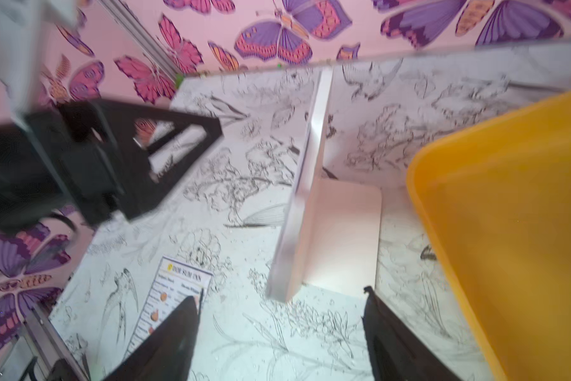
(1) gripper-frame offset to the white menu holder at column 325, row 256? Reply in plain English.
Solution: Go 2.6 inches right, 5.3 inches down and 6.9 inches forward.
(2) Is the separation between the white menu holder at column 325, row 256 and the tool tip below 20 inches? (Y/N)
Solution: Y
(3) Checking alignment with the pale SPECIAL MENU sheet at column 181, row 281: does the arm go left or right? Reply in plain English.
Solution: Looks like left.
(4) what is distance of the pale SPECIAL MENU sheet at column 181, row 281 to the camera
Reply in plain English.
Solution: Depth: 15.9 inches.
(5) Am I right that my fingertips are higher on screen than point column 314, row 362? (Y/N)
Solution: Y.
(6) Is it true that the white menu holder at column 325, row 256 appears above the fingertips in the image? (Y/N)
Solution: Y.
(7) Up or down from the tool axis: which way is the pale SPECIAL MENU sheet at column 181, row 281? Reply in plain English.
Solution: You'd move down.
